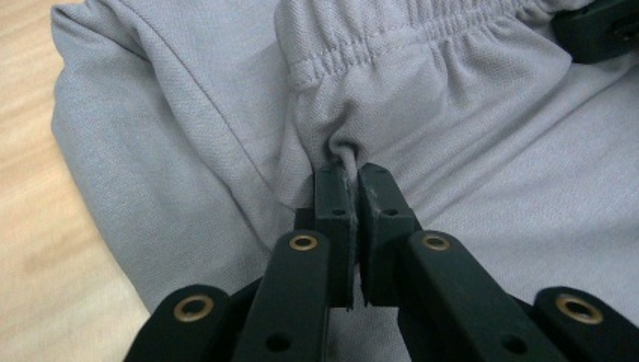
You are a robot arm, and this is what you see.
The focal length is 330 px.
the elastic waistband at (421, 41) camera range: 11 cm
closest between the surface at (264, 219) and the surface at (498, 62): the surface at (264, 219)
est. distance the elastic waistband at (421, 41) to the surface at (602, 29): 7 cm
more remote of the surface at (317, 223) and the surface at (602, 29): the surface at (602, 29)
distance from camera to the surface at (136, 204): 10 cm
